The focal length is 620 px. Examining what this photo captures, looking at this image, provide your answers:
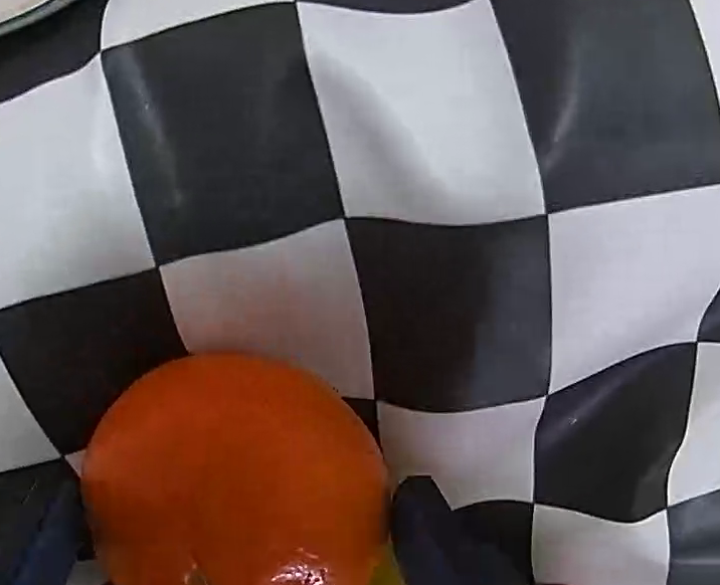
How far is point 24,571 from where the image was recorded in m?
0.072

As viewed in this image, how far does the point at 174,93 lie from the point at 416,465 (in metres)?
0.090

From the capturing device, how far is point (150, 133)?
10.2 centimetres

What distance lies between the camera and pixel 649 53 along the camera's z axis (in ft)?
0.299

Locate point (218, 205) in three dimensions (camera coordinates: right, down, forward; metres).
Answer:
(-0.024, -0.015, 0.104)

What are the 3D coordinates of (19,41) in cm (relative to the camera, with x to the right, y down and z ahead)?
(-7.1, -5.6, 11.2)

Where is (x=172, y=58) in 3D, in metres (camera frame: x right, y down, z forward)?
(-0.032, -0.042, 0.101)

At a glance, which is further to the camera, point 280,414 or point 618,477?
point 618,477

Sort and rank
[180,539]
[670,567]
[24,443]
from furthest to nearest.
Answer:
[670,567] > [24,443] > [180,539]

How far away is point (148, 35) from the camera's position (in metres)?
0.103

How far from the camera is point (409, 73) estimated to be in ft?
0.318

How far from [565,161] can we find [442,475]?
73mm

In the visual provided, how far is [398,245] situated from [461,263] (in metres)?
0.011

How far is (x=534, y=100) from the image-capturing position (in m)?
0.096

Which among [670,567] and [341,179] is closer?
[341,179]

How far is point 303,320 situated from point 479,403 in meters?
0.039

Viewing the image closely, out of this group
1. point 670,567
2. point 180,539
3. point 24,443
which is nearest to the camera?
point 180,539

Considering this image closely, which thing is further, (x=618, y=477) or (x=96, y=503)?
(x=618, y=477)

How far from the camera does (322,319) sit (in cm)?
11.5

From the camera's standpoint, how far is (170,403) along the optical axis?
0.099 m

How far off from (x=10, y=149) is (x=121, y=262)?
0.033 metres

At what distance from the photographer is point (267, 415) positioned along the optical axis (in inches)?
3.86
